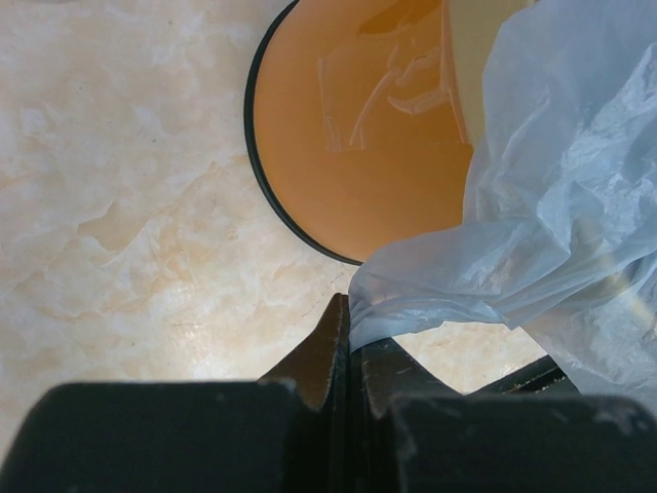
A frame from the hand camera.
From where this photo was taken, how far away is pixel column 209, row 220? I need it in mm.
Roughly 330 millimeters.

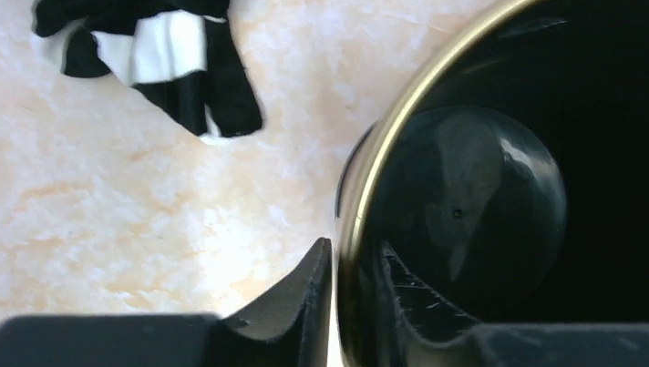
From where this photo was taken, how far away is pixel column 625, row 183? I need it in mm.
Roughly 232 millimeters.

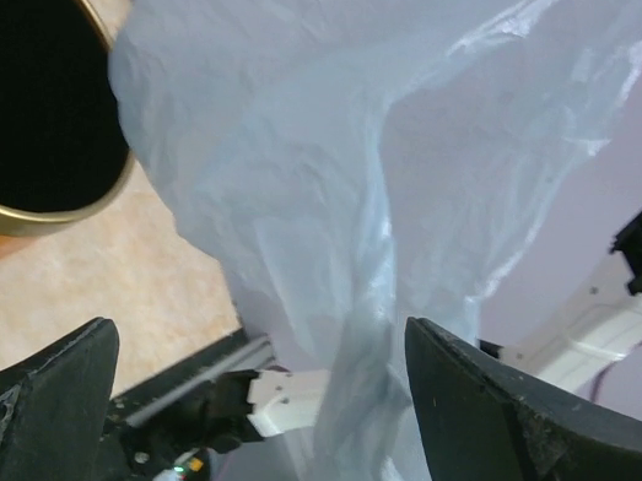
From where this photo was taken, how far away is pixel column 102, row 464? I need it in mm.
Roughly 569 millimeters.

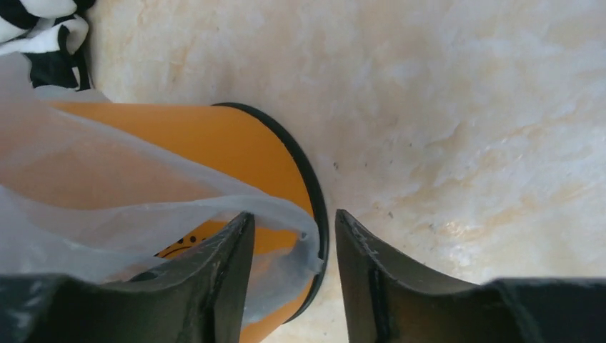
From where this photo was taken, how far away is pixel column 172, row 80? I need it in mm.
Roughly 351 millimeters.

